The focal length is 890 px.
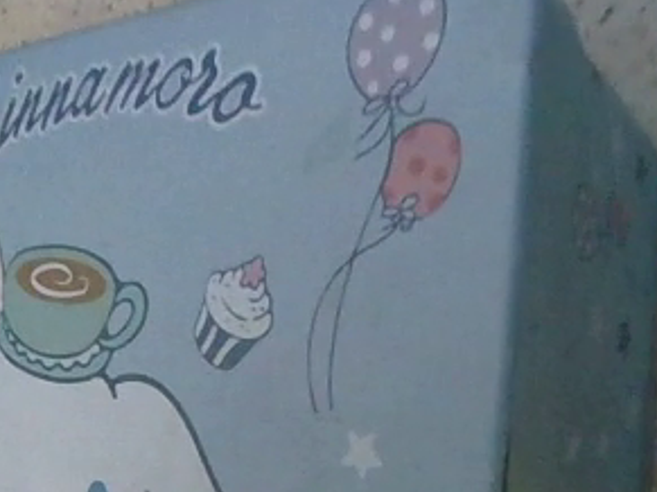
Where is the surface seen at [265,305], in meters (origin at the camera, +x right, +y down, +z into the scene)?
(-0.009, 0.009, 0.125)

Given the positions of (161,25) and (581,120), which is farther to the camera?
(161,25)

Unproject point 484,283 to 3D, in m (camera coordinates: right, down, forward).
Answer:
(0.019, 0.005, 0.108)

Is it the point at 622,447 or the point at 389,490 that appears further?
the point at 622,447

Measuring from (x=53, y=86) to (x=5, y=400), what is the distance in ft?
0.188

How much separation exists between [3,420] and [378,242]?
3.13 inches

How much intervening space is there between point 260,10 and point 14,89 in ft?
0.196

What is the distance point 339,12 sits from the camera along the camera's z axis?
130mm

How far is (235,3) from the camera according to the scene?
0.470 feet

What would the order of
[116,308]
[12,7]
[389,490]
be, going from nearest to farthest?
[389,490]
[116,308]
[12,7]

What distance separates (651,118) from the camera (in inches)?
7.02

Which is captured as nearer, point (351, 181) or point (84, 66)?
point (351, 181)

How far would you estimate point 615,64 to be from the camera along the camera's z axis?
0.186m

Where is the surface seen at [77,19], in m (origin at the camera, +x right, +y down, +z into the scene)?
(-0.081, -0.073, 0.298)

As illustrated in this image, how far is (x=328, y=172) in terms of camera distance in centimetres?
12.4

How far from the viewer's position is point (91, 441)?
0.458 ft

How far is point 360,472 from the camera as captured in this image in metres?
0.111

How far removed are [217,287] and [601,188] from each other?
0.060m

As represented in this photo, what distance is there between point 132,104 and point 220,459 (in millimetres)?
63

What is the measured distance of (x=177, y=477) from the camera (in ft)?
0.418

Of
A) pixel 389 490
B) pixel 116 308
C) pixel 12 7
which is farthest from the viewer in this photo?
pixel 12 7

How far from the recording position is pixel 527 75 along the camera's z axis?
0.112 meters

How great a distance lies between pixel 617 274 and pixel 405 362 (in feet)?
0.160
